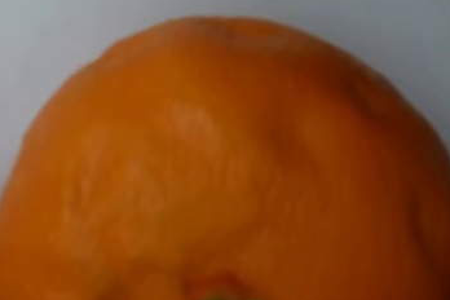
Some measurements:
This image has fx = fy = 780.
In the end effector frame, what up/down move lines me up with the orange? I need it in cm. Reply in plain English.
Estimate: 2.0 centimetres up.

